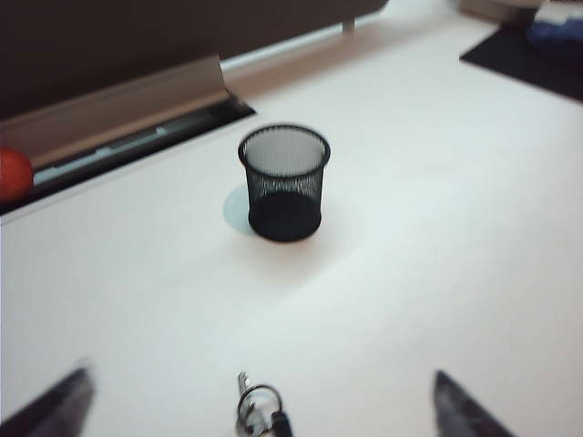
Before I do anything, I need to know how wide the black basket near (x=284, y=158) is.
Around 73 mm, I'd say.

